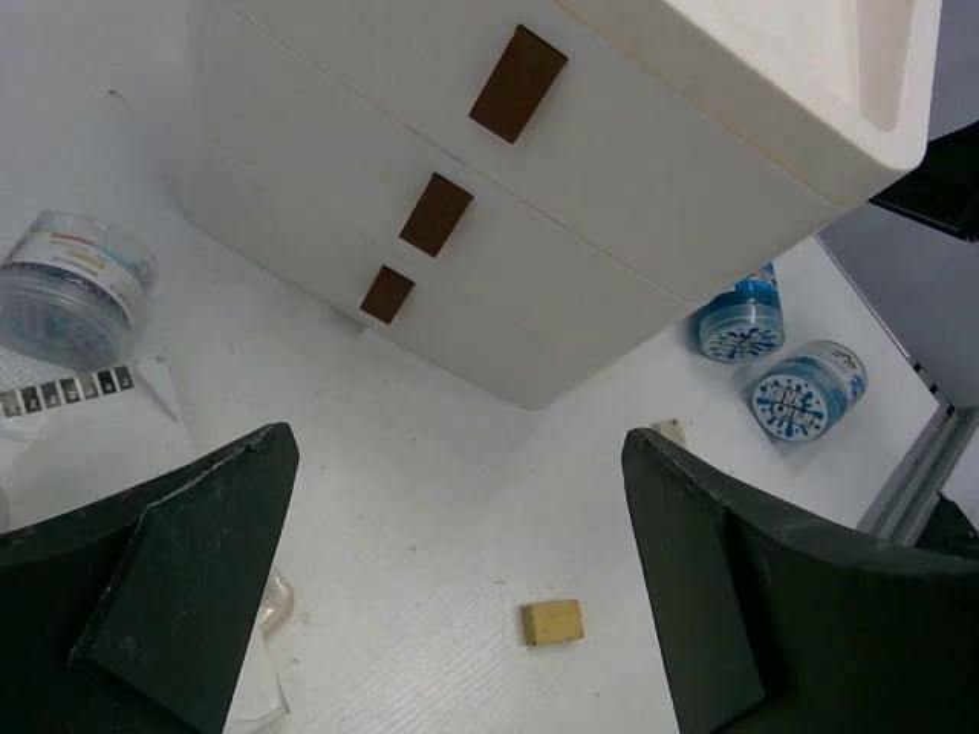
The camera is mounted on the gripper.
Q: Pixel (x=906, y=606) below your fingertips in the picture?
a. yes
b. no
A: a
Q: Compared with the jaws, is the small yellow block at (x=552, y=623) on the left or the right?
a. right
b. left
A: a
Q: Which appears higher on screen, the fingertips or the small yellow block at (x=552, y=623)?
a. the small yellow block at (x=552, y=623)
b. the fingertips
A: b
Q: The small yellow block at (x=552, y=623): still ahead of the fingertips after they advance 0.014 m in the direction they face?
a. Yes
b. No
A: a
